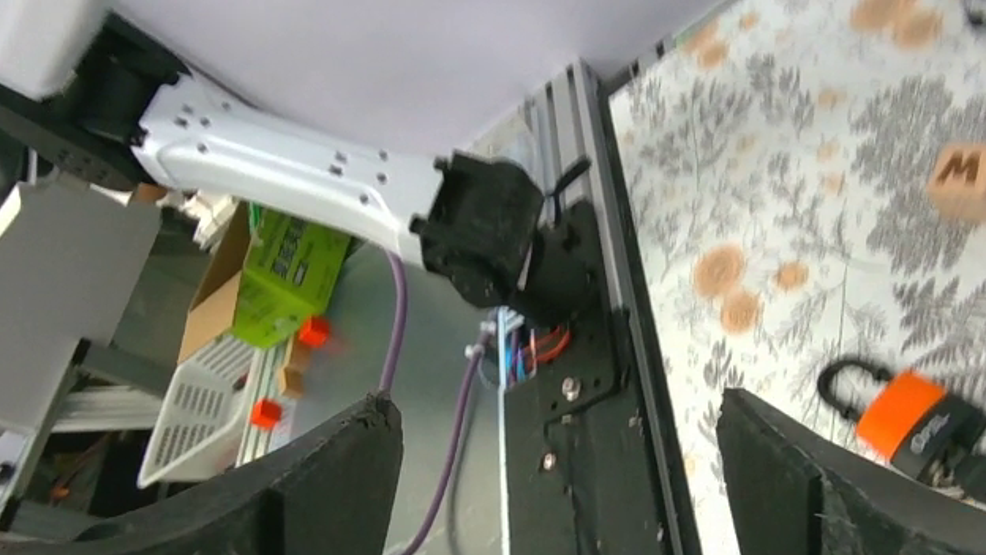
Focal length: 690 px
For alignment with the wooden letter block at pixel (972, 182), the direction of travel is right.
Seen from the wrist camera, the padlock at pixel (922, 427) is offset from the fingertips by 16.5 cm to the right.
Looking down the gripper's axis, the fingertips are behind the wooden letter block at pixel (972, 182) by 18.9 cm.
Ignoring sideways offset, the padlock at pixel (922, 427) is ahead of the fingertips along the gripper's axis by 7.9 cm.
